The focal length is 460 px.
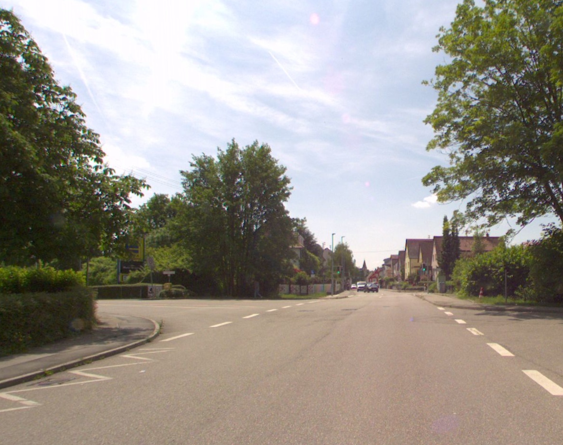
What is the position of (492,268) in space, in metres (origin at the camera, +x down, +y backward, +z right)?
(2.70, -26.62, 13.13)

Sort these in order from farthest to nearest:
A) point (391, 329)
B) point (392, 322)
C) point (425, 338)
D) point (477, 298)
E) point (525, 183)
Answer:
point (477, 298)
point (525, 183)
point (392, 322)
point (391, 329)
point (425, 338)

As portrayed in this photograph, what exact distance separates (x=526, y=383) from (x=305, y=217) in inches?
1563

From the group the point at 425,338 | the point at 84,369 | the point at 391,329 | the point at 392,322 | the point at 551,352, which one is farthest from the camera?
the point at 392,322

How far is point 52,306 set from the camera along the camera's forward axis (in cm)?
1238

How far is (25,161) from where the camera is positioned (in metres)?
13.0

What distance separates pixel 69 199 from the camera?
1567 centimetres

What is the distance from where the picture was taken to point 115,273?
65.5m

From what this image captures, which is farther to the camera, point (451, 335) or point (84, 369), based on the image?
point (451, 335)

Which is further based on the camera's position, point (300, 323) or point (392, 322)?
point (300, 323)

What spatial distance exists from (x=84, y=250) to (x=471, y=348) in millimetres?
12564

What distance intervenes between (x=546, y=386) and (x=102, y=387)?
20.7ft

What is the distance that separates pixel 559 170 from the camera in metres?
15.6

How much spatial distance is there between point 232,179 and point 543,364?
134ft

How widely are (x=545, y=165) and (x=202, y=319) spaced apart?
14.6 metres

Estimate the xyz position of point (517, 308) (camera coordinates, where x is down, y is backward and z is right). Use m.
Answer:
(3.50, -17.55, 9.90)

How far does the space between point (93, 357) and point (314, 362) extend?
4.55 metres

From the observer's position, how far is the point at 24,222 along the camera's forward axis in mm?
13614

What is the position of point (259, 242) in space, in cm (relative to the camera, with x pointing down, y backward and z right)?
(201, -4767, -160)

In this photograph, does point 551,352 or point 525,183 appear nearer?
point 551,352

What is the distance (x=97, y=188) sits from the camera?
1565 cm

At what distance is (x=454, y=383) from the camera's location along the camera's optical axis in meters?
5.99

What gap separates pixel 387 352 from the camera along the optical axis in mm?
8930
